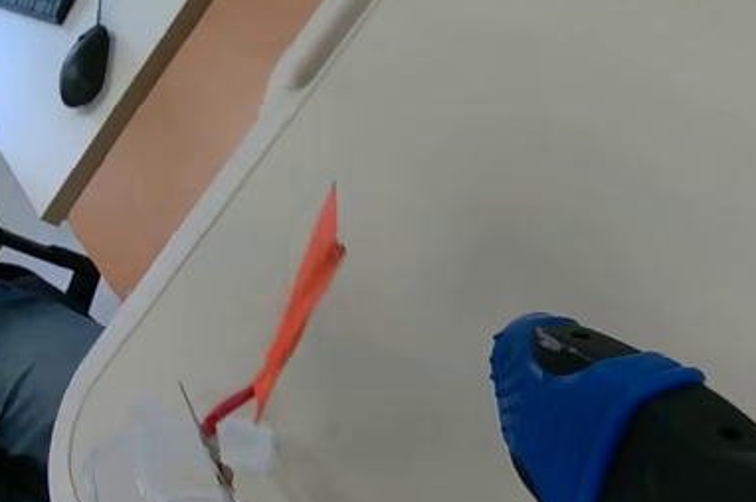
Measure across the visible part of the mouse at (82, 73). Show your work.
True span ≈ 9.1 cm
Endpoints: (76, 106), (92, 29)
Span in pixels = √((92 - 76)² + (106 - 29)²) = 79 px
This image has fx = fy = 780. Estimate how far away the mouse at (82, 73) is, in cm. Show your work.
Distance = focal length × true span / span in pixels = 780 × 9.1 / 79 = 89.8 cm
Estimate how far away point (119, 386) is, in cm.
35.5
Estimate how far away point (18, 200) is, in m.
2.321
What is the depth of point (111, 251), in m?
0.774
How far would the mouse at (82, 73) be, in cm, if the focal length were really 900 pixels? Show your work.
Distance = focal length × true span / span in pixels = 900 × 9.1 / 79 = 103.7 cm
